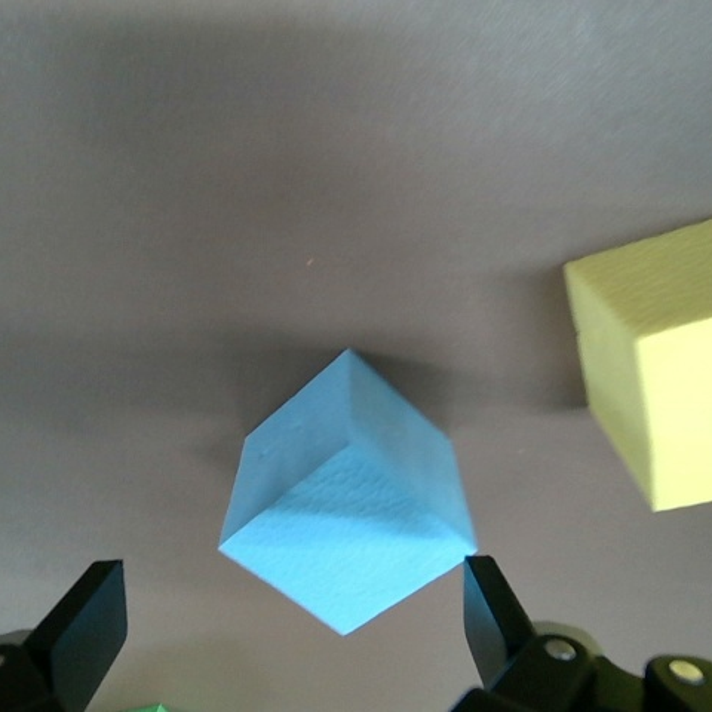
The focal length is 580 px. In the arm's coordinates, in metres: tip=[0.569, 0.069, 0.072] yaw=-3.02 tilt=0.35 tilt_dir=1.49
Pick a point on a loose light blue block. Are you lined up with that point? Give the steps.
Loose light blue block: at (344, 496)
Where the gripper would land: (301, 527)
Offset right in the picture ≈ 0.014 m
Offset up in the picture ≈ 0.012 m
Picture right, in the arm's axes = (cos(yaw), sin(yaw)) = (cos(-3.02), sin(-3.02)) = (-0.993, -0.121)
Picture up, in the arm's axes = (-sin(yaw), cos(yaw)) = (0.121, -0.993)
Move = offset right × picture right + offset up × picture up = 0.014 × (-0.993, -0.121) + 0.012 × (0.121, -0.993) = (-0.012, -0.014) m
Goal = tip + move = (0.569, 0.069) + (-0.012, -0.014) = (0.557, 0.055) m
Distance to move = √((-0.012)² + (-0.014)²) = 0.018 m
Lined up (within 0.02 m)? 0.018 < 0.02, so yes
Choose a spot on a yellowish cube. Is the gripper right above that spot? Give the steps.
Yellowish cube: at (691, 358)
Where the gripper would land: (301, 527)
Offset right in the picture ≈ 0.102 m
Offset up in the picture ≈ 0.061 m
Picture right, in the arm's axes = (cos(yaw), sin(yaw)) = (cos(-3.02), sin(-3.02)) = (-0.993, -0.121)
Picture up, in the arm's axes = (-sin(yaw), cos(yaw)) = (0.121, -0.993)
Move = offset right × picture right + offset up × picture up = 0.102 × (-0.993, -0.121) + 0.061 × (0.121, -0.993) = (-0.094, -0.073) m
Goal = tip + move = (0.569, 0.069) + (-0.094, -0.073) = (0.475, -0.004) m
Distance to move = √((-0.094)² + (-0.073)²) = 0.119 m
Lined up (within 0.02 m)? 0.119 ≥ 0.02, so no
